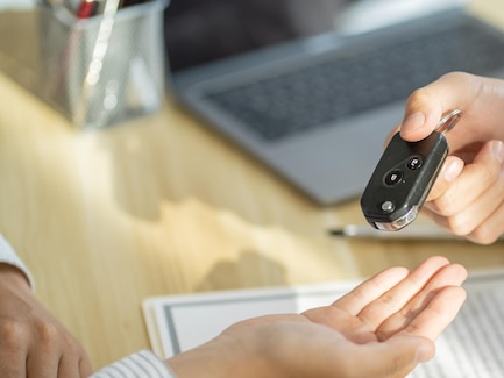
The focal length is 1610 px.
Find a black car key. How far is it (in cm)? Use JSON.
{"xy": [405, 178], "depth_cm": 89.5}
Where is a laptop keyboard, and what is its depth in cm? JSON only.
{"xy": [366, 78], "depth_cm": 122.3}
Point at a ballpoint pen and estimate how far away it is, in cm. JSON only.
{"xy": [427, 232], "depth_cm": 107.8}
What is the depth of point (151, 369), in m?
0.816
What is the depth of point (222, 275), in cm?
102.9
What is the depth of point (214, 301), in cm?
99.2
